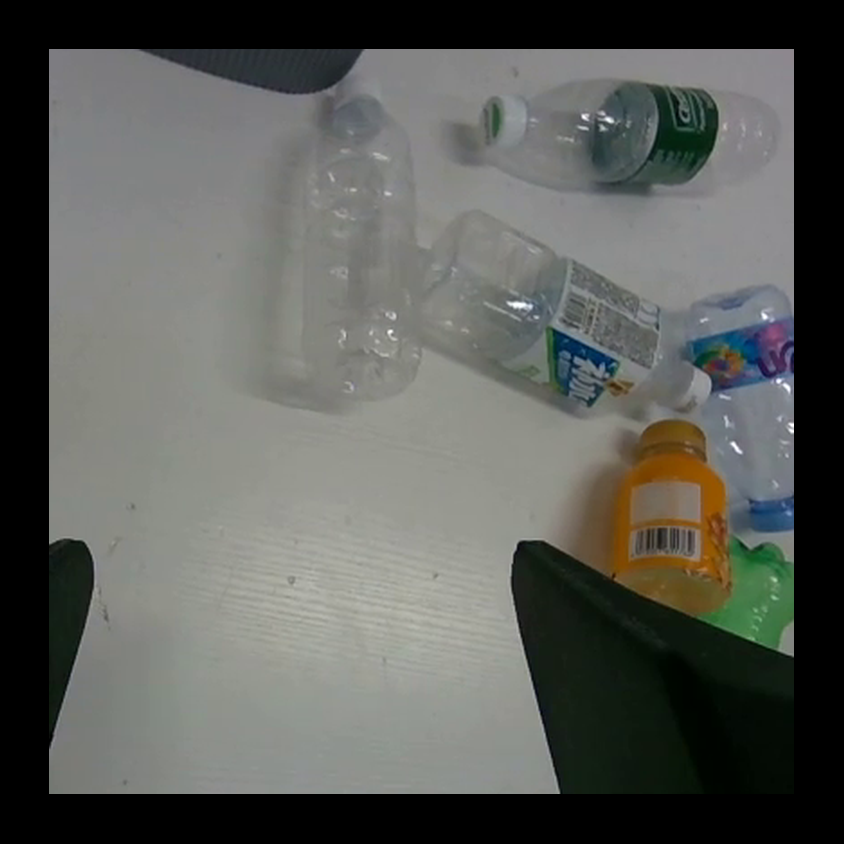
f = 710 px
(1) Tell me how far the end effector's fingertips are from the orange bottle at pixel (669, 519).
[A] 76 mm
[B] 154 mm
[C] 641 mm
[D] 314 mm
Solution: D
